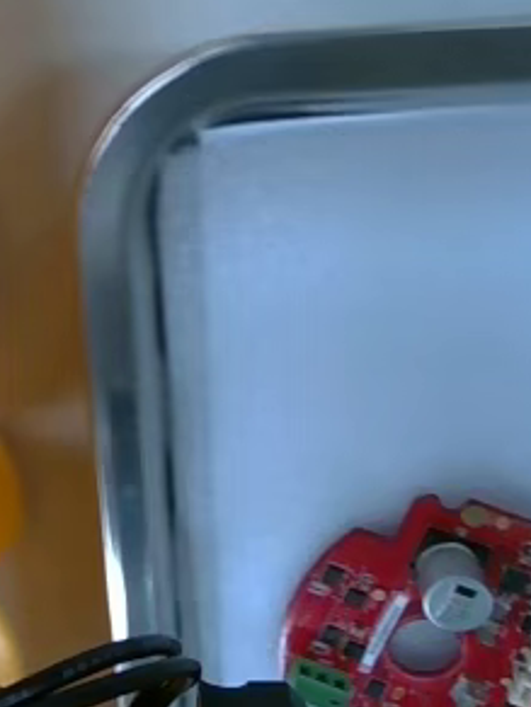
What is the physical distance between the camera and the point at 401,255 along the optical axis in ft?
0.75

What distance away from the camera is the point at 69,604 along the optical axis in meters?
0.26

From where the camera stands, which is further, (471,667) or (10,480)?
(471,667)

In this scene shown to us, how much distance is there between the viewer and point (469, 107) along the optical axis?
0.21 meters

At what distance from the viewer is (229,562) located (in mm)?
258

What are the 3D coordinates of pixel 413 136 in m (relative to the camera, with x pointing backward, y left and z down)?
(-0.216, -0.033, -0.049)

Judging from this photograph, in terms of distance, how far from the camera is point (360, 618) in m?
0.26

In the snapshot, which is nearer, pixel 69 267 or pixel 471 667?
pixel 69 267

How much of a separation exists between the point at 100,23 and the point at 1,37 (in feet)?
0.07

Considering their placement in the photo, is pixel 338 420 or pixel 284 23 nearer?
pixel 284 23

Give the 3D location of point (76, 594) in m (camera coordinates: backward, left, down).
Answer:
(-0.259, 0.051, 0.065)

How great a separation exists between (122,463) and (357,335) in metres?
0.06

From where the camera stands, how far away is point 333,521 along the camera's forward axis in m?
0.26

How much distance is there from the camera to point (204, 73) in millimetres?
178

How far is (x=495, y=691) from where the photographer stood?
271 mm

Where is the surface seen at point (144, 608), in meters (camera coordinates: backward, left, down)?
(-0.234, 0.030, 0.061)

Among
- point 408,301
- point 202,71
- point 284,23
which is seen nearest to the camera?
point 202,71

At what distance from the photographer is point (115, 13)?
0.650ft

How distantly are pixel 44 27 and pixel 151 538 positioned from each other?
120 millimetres

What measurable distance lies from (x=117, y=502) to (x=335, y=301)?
0.227 feet

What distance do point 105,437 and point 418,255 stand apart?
0.275 feet

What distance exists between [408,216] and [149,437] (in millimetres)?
78

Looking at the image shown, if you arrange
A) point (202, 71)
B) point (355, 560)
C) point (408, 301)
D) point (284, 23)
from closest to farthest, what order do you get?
point (202, 71), point (284, 23), point (408, 301), point (355, 560)
